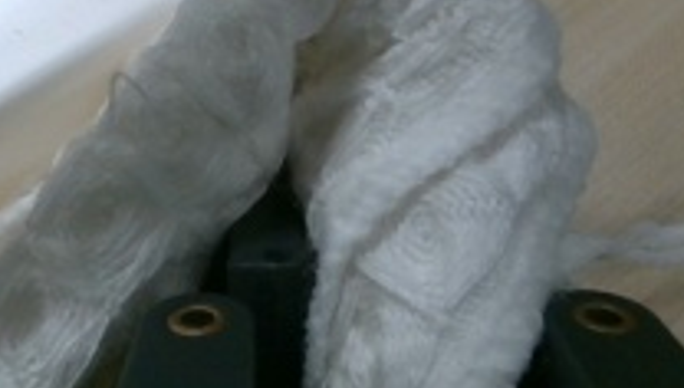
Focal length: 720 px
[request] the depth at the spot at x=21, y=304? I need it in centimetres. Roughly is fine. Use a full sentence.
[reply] The z-distance from the camera to the spot at x=21, y=304 is 8 cm.
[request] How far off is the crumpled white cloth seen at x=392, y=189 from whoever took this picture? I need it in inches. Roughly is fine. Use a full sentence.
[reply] From the lens, the crumpled white cloth seen at x=392, y=189 is about 3 in away.
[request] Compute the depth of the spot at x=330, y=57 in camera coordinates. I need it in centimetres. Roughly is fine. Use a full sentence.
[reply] The camera is separated from the spot at x=330, y=57 by 9 cm.
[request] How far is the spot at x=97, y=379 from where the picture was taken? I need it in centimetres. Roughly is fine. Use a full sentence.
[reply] The camera is separated from the spot at x=97, y=379 by 8 cm.
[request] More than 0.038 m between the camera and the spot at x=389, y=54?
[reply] Yes
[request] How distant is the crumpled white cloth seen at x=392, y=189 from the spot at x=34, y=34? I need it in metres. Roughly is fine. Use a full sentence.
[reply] The distance from the spot at x=34, y=34 to the crumpled white cloth seen at x=392, y=189 is 0.16 m.
